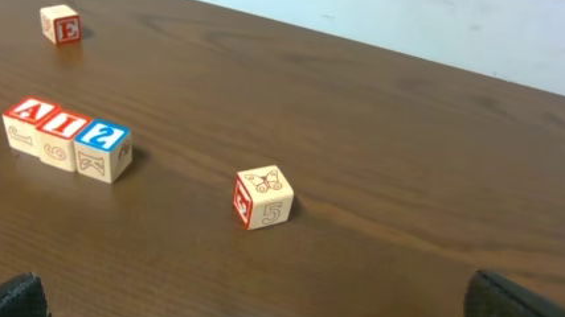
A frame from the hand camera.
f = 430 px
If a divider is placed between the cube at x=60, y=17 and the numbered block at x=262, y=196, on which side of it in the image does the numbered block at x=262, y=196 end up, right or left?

right

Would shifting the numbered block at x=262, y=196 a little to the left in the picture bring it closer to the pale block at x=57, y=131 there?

yes

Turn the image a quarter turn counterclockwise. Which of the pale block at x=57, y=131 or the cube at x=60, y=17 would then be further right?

the pale block

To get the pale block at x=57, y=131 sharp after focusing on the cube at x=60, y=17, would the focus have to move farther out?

no

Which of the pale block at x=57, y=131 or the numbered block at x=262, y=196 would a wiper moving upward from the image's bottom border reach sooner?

the numbered block

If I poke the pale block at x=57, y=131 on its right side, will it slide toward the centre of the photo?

no

